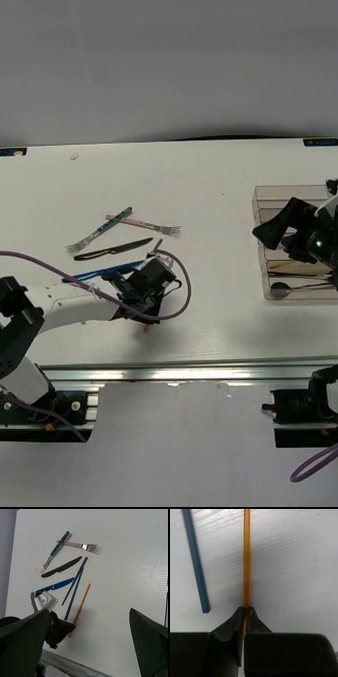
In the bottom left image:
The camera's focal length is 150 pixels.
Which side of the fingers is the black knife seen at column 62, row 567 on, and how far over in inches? 4.6 left
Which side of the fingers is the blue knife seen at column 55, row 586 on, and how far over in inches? 5.6 left
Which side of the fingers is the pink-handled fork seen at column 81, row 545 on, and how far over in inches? 1.7 left
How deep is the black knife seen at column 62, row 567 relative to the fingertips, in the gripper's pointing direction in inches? 13.2
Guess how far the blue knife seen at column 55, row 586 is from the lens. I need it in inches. 21.7
